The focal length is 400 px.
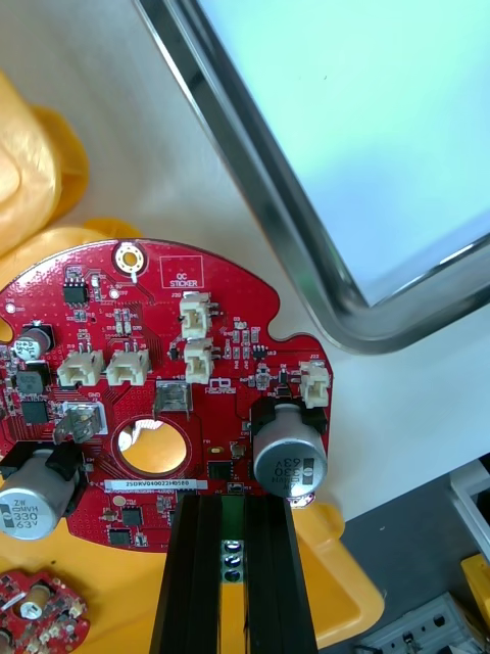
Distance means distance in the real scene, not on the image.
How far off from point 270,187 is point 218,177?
0.04 m

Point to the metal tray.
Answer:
(265, 195)

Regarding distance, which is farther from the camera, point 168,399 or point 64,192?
point 64,192

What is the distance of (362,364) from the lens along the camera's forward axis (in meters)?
0.26

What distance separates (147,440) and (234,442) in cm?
18.1

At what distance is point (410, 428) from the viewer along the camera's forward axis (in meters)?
0.29

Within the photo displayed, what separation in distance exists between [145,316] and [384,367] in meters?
0.21

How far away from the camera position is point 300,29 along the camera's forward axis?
184 millimetres

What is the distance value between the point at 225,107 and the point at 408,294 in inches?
5.65

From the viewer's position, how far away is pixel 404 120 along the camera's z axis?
203 mm

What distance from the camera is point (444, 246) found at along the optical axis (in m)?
0.23

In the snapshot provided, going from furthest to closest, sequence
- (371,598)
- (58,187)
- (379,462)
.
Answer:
(379,462)
(371,598)
(58,187)

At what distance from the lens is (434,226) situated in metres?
0.23

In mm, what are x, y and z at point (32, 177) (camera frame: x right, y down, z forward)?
(-72, -50, 142)

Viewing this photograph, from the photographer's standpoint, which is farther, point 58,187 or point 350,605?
point 350,605

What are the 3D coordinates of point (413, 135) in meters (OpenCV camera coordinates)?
(0.092, -0.094, 0.206)

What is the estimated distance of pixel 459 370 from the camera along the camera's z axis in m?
0.27

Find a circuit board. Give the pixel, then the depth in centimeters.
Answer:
[154, 387], 9.9 centimeters

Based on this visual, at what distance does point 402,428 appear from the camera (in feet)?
0.94
